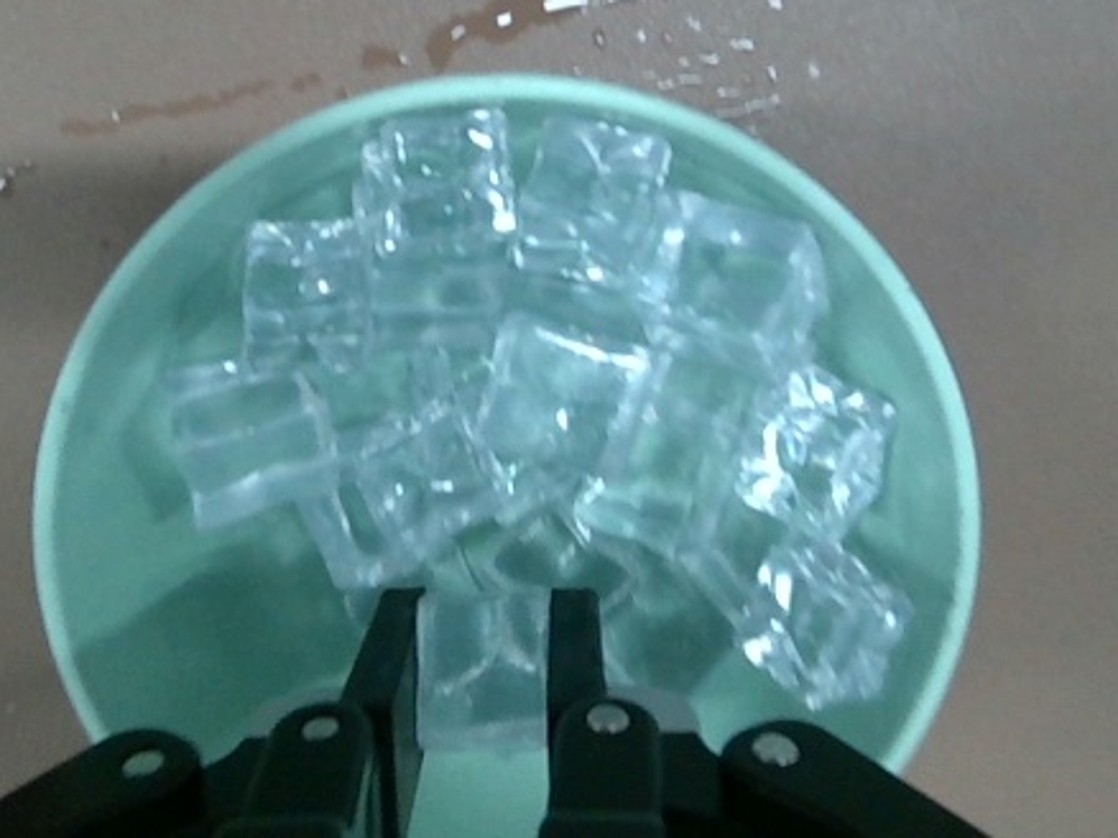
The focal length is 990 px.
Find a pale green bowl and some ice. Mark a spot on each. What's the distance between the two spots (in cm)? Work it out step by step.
Pale green bowl: at (179, 632), depth ≈ 15.4 cm
Ice: at (481, 645), depth ≈ 15.7 cm
Offset in the image plane ≈ 4.7 cm
Depth offset = 15.7 − 15.4 = 0.3 cm
Straight-line distance = √(offset in the image plane² + depth offset²) = √(4.7² + 0.3²) = 4.7 cm
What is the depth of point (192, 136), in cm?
18.2
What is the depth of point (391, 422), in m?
0.155
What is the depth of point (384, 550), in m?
0.161
